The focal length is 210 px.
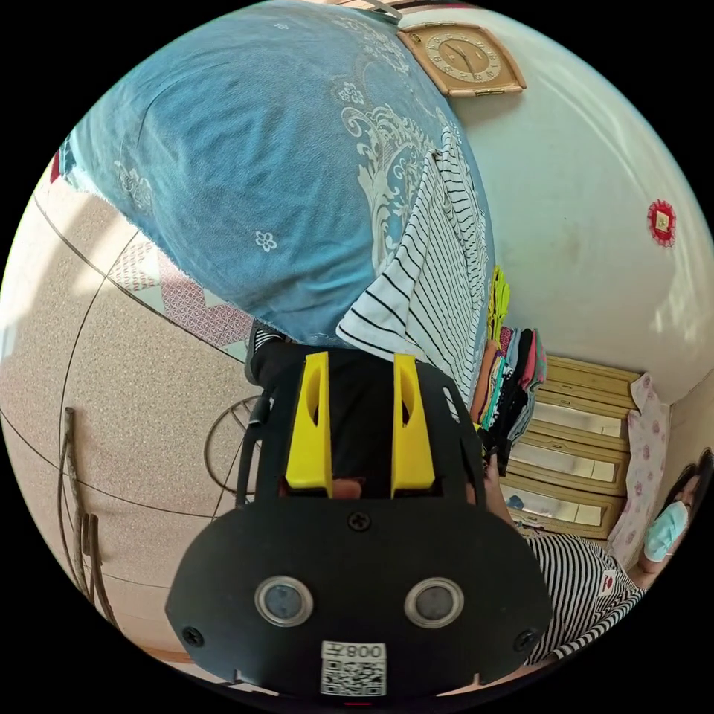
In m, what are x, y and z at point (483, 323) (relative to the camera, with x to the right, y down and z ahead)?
(0.903, -0.279, 1.329)

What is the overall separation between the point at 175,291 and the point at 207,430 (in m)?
0.708

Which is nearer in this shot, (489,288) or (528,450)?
(489,288)

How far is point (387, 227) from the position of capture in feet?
1.071

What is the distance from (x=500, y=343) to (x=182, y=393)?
2.816 metres

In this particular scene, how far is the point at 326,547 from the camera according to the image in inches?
1.61

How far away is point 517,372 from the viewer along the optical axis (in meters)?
1.942

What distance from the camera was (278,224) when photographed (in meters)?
0.229

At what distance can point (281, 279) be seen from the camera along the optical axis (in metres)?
0.318

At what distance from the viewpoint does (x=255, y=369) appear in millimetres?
792

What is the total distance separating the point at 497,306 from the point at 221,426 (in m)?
2.113

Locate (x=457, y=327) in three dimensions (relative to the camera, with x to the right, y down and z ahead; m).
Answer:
(0.385, -0.133, 0.749)

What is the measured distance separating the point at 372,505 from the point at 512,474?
3218 mm

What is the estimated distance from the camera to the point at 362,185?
0.858 ft

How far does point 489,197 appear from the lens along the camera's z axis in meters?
1.126

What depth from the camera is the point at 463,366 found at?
0.914 metres

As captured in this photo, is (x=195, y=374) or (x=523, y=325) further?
(x=523, y=325)

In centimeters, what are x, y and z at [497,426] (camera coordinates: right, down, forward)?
(107.0, 49.3, 134.5)

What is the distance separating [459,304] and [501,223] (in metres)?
1.348

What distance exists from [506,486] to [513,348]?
1798 millimetres

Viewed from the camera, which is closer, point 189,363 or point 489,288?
point 189,363

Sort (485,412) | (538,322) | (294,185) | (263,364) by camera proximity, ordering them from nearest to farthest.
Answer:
(294,185) < (263,364) < (485,412) < (538,322)

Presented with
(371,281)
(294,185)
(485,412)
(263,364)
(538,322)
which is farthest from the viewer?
(538,322)
